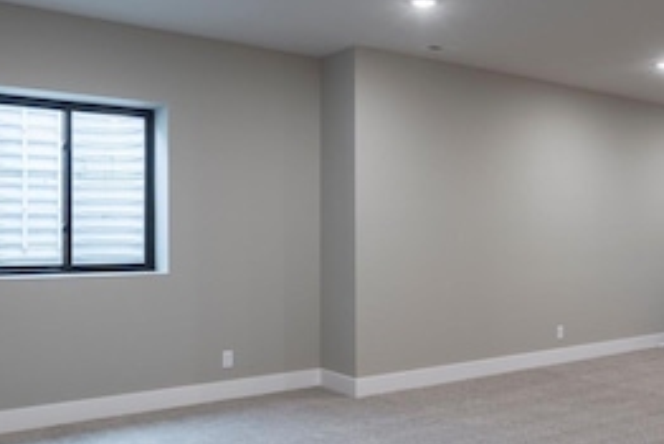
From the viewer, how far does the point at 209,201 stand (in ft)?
18.5

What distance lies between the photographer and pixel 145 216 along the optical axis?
18.5 feet

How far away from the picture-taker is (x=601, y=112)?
7394mm

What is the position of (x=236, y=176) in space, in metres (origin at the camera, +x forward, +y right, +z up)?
(5.74, -0.69, 0.34)

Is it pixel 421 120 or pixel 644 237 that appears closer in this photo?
pixel 421 120

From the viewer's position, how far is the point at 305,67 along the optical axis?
240 inches

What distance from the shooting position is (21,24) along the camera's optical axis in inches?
196

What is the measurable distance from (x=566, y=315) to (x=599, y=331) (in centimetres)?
54

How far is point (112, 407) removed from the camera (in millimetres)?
5198

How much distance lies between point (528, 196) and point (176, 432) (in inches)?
148

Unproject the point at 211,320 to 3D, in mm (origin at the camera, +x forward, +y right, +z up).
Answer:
(5595, -855, -727)

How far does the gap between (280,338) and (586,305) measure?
10.4ft

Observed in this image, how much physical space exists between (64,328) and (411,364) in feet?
8.36

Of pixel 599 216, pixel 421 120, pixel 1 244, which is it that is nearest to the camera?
pixel 1 244

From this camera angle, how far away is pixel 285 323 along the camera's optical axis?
5919 mm

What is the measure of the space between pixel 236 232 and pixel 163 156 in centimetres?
76

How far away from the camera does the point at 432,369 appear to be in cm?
603

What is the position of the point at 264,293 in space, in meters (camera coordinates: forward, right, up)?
(5.83, -0.49, -0.55)

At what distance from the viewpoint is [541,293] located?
6.82 metres

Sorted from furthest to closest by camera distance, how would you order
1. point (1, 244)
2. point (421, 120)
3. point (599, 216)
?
point (599, 216) > point (421, 120) > point (1, 244)

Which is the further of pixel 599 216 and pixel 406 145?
pixel 599 216

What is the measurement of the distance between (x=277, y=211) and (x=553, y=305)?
9.32 ft

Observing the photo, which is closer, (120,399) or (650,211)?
(120,399)
